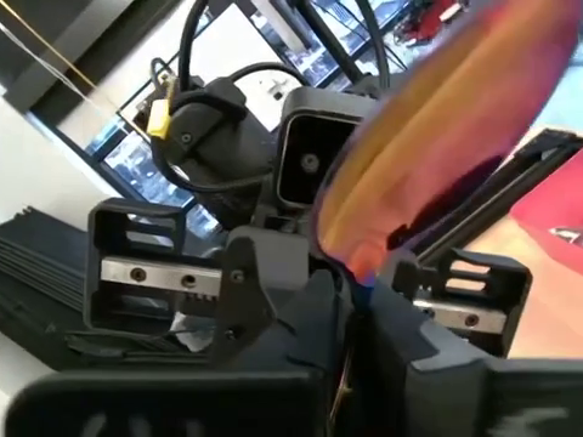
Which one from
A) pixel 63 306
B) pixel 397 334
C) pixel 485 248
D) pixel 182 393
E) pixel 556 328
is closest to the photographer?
pixel 182 393

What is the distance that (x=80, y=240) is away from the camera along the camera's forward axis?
2767 millimetres

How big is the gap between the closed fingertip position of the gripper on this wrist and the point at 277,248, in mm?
44

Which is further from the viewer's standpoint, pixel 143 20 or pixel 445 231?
pixel 143 20

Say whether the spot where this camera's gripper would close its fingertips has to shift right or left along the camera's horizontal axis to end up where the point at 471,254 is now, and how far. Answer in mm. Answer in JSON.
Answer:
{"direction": "right", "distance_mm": 64}

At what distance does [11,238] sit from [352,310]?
3.039 meters

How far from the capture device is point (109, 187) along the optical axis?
2.950 metres

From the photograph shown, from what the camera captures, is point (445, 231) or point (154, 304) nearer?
point (154, 304)

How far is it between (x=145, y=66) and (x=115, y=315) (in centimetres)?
294.2

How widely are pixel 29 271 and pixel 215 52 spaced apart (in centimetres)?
184.6

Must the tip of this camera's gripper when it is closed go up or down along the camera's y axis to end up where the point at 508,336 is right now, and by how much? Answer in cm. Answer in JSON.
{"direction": "down", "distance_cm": 3.3}

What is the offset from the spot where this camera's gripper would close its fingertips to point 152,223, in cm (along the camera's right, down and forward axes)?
(-7.4, -1.6, 6.2)

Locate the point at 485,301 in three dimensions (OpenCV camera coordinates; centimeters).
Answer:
(8.8, 3.8, 17.6)

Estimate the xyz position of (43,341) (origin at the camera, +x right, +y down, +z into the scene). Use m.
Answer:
(-0.349, 0.173, 0.560)

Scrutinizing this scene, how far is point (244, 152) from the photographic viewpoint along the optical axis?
0.765ft

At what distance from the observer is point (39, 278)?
2.465 metres

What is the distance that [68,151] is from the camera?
9.330ft

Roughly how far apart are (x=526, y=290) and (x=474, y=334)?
1.17 inches

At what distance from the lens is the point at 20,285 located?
2.433 meters

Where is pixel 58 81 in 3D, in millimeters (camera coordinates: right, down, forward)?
(-1570, -924, 2697)

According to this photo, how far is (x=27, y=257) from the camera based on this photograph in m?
2.465

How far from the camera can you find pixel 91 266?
0.533ft

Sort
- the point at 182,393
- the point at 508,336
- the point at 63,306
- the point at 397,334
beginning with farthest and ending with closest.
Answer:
the point at 63,306, the point at 508,336, the point at 397,334, the point at 182,393

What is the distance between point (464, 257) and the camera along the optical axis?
0.541 feet

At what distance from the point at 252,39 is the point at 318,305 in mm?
2974

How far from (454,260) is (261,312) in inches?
3.39

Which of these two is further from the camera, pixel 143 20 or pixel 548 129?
pixel 143 20
